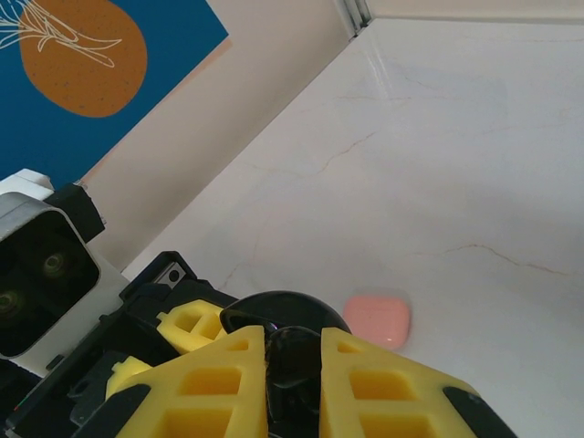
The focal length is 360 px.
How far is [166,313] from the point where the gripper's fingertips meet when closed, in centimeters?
7.4

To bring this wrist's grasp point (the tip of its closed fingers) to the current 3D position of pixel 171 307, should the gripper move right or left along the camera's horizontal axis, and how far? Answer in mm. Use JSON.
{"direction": "left", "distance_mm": 51}

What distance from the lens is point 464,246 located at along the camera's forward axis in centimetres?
32.6

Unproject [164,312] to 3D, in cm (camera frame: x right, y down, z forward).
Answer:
(-5.1, 3.8, 14.7)

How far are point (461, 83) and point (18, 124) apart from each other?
0.583m

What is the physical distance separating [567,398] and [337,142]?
36.3 centimetres

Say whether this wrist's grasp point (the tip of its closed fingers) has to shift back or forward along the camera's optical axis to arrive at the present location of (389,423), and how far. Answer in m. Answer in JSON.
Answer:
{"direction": "back", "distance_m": 0.037}

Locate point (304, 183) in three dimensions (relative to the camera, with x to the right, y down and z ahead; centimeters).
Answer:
(1.9, -4.7, 48.2)

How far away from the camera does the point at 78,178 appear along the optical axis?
0.548m

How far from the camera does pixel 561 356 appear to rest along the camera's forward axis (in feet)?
0.814

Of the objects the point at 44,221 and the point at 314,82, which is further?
the point at 314,82

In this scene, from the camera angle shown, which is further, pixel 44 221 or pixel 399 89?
pixel 399 89

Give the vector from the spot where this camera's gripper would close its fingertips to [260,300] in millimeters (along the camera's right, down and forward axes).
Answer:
(-11, -8, 19)

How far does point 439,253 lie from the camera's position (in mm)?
334

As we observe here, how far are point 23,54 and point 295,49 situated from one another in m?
0.419

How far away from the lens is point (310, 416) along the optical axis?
0.090 m

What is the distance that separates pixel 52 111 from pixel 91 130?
0.053 meters

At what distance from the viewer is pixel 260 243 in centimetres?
45.9

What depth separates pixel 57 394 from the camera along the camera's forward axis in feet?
0.430

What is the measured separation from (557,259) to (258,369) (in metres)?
0.306

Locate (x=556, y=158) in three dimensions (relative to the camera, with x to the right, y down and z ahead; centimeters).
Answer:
(24.7, -5.6, 33.0)

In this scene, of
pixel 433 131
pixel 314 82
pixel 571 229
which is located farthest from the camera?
pixel 314 82

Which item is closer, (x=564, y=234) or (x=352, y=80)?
(x=564, y=234)

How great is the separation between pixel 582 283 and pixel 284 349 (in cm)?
28.4

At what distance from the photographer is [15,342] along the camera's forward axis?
11.8 centimetres

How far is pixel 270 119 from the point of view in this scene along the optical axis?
69.5 centimetres

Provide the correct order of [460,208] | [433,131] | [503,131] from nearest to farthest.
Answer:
1. [460,208]
2. [503,131]
3. [433,131]
